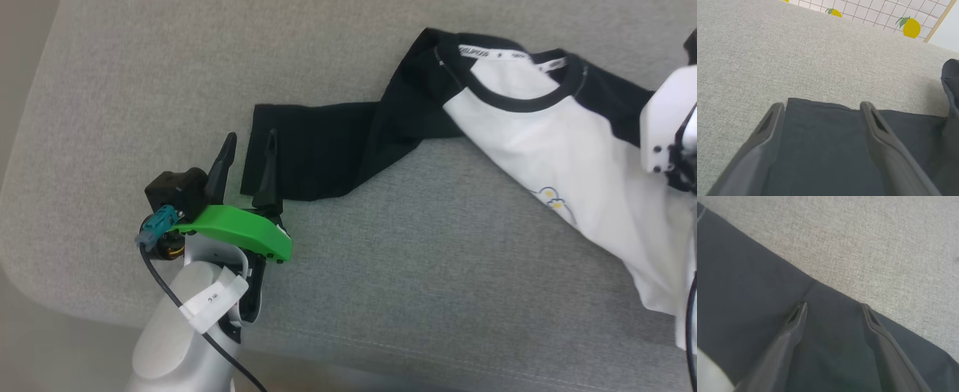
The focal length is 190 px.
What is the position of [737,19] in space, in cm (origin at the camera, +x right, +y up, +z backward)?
(-11.9, 10.4, -24.1)

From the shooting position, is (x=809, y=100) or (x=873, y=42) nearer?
(x=809, y=100)

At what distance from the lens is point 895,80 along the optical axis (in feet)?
0.77

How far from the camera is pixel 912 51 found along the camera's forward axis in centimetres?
30.9

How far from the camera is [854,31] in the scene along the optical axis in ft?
1.00

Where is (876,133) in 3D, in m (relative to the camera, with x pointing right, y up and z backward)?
(0.020, -0.015, -0.082)

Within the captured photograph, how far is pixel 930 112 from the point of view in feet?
0.69

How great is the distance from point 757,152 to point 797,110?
91 mm

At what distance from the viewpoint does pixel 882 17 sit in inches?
31.76

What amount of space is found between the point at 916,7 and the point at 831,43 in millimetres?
684

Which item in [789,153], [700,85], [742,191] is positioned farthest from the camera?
[700,85]

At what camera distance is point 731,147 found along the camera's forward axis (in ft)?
0.43

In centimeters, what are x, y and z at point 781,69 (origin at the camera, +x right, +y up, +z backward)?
(-4.8, 3.0, -19.4)

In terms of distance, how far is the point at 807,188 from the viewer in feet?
0.42

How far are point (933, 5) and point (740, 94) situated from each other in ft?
2.80

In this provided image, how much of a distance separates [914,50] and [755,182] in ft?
1.05

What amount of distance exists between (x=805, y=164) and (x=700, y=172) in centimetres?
6.9

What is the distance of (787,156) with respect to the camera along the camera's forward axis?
5.36 inches

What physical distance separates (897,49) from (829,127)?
20.4 centimetres

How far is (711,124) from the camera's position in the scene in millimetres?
138

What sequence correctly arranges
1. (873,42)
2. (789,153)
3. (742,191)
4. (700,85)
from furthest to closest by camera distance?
(873,42)
(700,85)
(789,153)
(742,191)

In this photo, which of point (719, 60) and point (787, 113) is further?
point (719, 60)

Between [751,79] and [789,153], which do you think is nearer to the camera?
[789,153]
